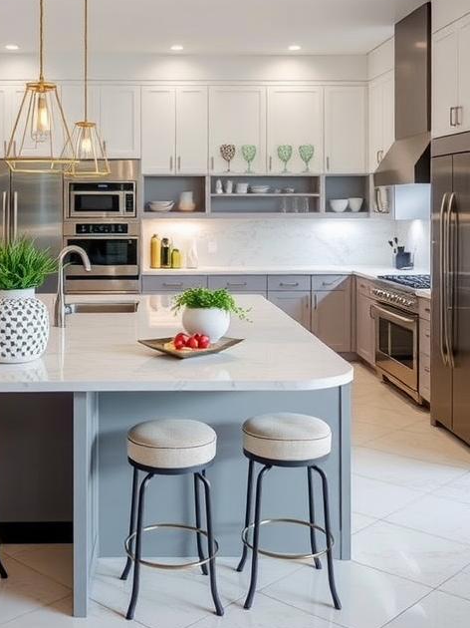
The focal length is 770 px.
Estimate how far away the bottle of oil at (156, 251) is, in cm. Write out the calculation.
Endpoints: (155, 234), (155, 269)
Actual size ≈ 32.5 cm
Size in pixels = 269 − 234 = 35 px
Depth = focal length × actual size ÷ size in pixels = 770 × 32.5 ÷ 35 = 715.0 cm
